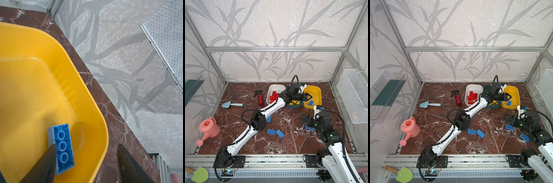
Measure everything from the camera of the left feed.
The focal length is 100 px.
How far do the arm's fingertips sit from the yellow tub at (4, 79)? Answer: 17.7 centimeters
